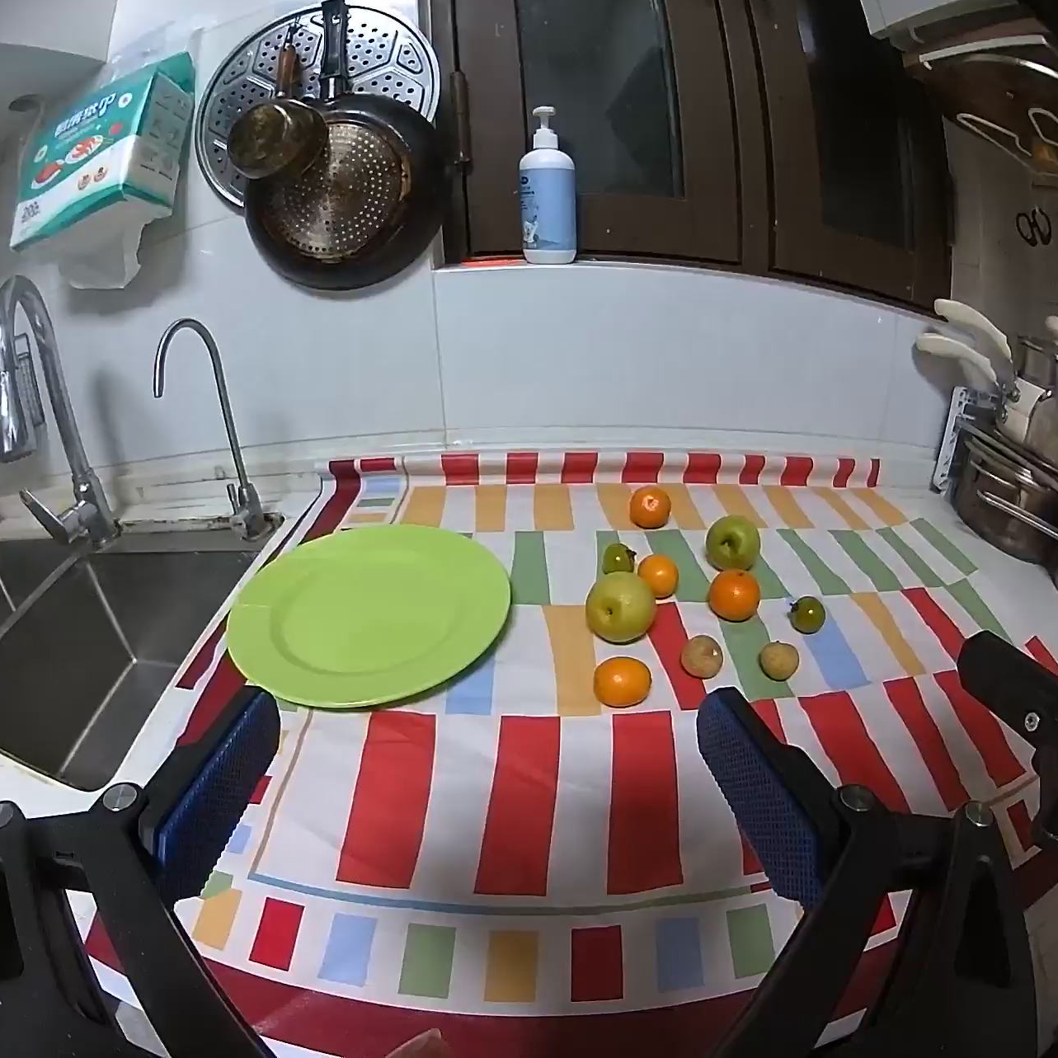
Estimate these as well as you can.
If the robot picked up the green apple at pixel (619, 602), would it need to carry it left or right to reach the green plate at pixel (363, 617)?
left
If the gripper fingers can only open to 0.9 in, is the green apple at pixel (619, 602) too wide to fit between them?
yes
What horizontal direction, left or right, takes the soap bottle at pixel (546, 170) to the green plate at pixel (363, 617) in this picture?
left
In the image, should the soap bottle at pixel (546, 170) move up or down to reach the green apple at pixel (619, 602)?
down
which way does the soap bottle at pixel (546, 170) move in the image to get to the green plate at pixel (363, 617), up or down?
down
